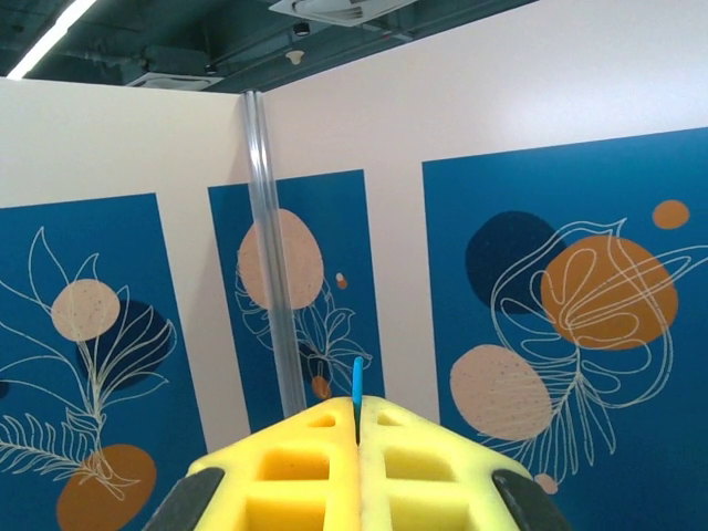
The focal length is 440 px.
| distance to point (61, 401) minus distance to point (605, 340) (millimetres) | 110 |
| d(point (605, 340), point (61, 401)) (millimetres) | 834 |
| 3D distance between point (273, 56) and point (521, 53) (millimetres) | 3301 |
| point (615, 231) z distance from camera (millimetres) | 553 |
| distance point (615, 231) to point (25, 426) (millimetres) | 897 |
